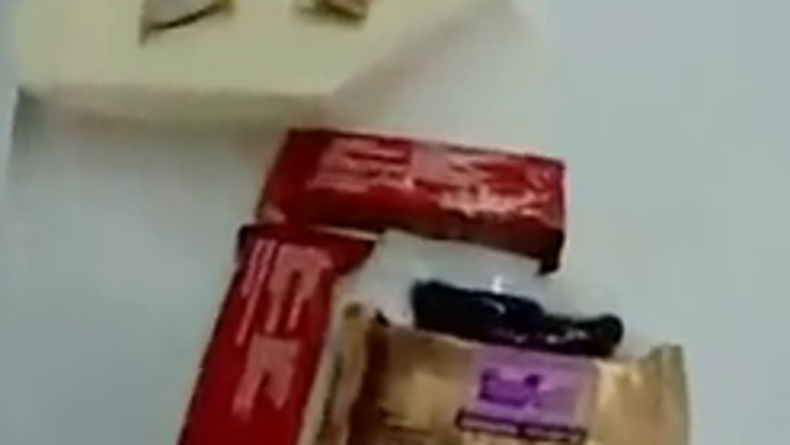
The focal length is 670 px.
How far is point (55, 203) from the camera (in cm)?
19.3
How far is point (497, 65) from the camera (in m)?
0.23
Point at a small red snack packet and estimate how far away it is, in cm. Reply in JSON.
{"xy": [433, 190], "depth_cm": 17.9}
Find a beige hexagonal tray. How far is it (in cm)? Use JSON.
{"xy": [270, 62], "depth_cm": 22.3}
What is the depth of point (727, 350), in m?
0.17
